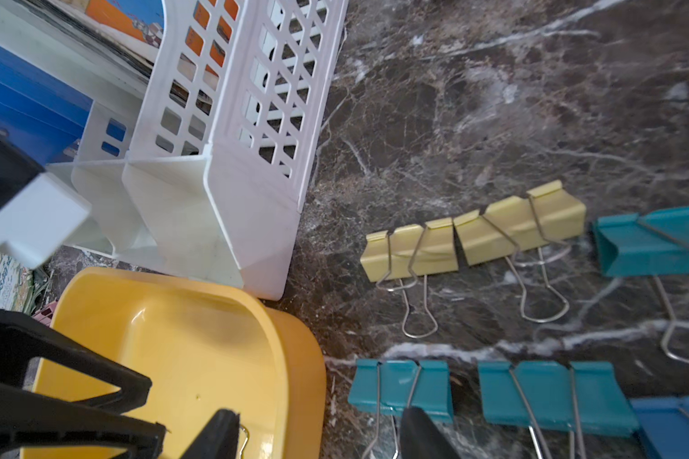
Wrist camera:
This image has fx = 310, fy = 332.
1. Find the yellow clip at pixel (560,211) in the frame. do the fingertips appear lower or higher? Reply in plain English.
In the frame, the fingertips appear lower than the yellow clip at pixel (560,211).
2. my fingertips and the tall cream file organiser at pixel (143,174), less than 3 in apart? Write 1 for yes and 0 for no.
0
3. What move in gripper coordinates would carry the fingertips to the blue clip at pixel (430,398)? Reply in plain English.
The hand-frame displacement from the fingertips to the blue clip at pixel (430,398) is 2.2 in right, 1.5 in down and 1.6 in forward.
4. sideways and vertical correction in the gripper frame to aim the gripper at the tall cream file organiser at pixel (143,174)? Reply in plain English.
Aligning the claw with the tall cream file organiser at pixel (143,174) in gripper coordinates takes 4.6 in left and 1.6 in up.
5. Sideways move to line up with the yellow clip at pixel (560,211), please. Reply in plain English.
4.3 in right to line up with the yellow clip at pixel (560,211).
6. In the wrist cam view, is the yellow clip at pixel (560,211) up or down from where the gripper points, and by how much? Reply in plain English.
I'd say 1.7 in up.
